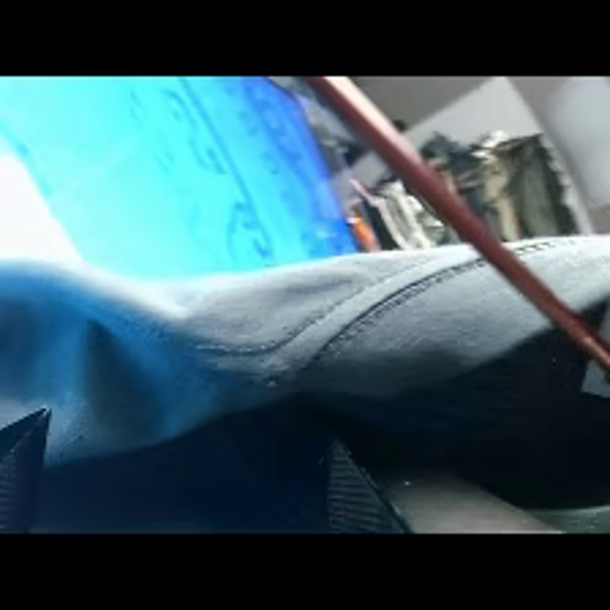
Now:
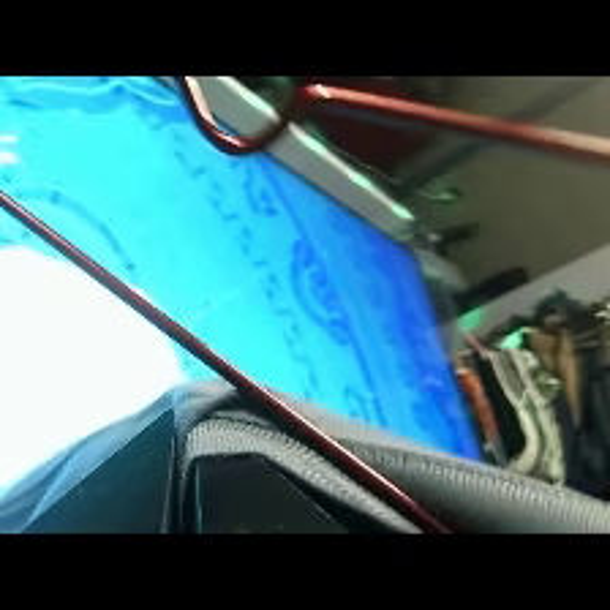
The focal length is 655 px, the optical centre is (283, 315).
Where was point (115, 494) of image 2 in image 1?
on the gripper
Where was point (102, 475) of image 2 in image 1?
on the gripper
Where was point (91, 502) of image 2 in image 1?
on the gripper
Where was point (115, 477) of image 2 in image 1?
on the gripper
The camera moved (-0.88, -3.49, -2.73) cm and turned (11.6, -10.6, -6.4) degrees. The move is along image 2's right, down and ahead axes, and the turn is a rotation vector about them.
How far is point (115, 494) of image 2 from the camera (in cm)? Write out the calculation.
Match in image 1: it moves with the camera, so can't triangulate
Depth: about 11.0 cm
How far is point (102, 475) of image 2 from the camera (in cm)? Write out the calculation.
Match in image 1: it moves with the camera, so can't triangulate
Depth: about 11.8 cm
